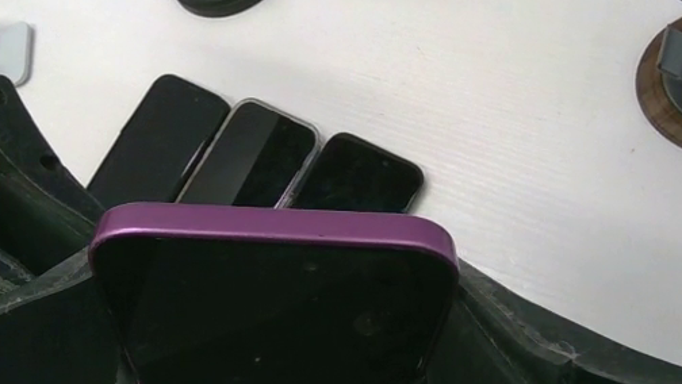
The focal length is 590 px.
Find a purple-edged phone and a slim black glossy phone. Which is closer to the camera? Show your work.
Purple-edged phone: at (278, 303), depth ≈ 11.4 cm
Slim black glossy phone: at (175, 123), depth ≈ 43.6 cm
Comparison: 11.4 < 43.6
Closer: purple-edged phone
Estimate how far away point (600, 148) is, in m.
0.336
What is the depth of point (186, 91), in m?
0.443
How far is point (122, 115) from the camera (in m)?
0.469
